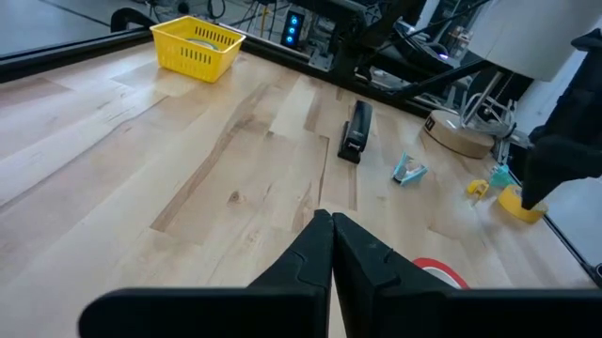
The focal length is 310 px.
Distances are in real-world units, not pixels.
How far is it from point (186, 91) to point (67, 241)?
25.6 centimetres

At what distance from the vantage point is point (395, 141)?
1.693ft

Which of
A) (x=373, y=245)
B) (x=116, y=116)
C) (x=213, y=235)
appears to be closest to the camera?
(x=373, y=245)

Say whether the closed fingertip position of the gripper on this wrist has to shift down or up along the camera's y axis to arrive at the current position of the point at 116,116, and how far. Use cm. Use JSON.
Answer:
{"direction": "up", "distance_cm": 7.8}

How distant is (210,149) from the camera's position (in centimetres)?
33.0

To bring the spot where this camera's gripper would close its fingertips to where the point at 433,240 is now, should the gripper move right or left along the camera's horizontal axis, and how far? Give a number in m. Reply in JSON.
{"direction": "right", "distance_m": 0.129}

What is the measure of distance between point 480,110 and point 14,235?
78.8cm

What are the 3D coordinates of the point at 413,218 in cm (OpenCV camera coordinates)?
(12.5, 5.3, 34.6)

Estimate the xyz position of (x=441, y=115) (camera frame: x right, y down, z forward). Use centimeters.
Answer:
(29.8, -12.1, 65.5)

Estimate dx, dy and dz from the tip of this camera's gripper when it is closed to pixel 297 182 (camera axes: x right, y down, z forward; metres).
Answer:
(-0.017, -0.008, 0.223)

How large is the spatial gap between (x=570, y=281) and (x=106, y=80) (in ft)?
1.968

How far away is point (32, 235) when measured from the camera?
0.678ft

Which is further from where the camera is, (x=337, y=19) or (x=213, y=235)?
(x=337, y=19)

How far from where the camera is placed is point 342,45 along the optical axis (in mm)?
652

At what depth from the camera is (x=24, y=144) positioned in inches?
10.30

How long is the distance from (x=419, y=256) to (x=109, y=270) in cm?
26.7

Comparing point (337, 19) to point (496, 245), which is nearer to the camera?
point (496, 245)

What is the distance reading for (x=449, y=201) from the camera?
0.399 metres

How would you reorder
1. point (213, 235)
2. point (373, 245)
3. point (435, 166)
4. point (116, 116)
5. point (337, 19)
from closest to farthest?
point (373, 245), point (213, 235), point (116, 116), point (435, 166), point (337, 19)

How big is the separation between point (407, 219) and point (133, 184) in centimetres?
28.0

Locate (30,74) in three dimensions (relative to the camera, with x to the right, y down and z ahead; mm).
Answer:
(-314, -112, 347)

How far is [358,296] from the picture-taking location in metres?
0.070

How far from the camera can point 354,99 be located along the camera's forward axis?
635 mm

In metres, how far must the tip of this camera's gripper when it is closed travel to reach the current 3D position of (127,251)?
0.179

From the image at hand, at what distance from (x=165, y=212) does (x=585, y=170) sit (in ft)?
1.364

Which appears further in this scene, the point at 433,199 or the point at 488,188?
the point at 488,188

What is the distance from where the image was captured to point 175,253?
0.750 ft
